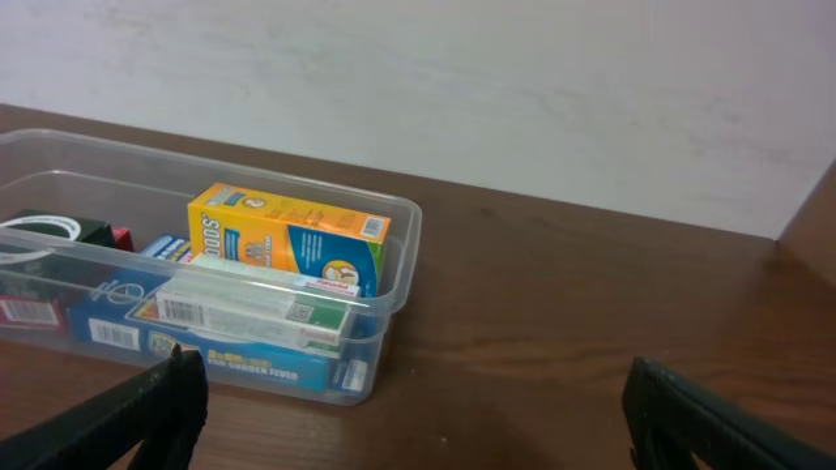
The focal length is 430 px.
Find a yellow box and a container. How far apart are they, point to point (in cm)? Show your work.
Yellow box: pixel (254, 227), depth ~ 30.2 cm
Container: pixel (126, 184), depth ~ 33.6 cm
Difference across the image ~ 12.2 cm
Depth difference = 33.6 - 30.2 = 3.4 cm
Distance = sqrt(difference across the image**2 + depth difference**2) = sqrt(12.2**2 + 3.4**2) = 12.7 cm
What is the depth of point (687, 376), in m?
0.358
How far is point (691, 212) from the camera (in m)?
0.630
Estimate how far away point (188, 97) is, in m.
0.578
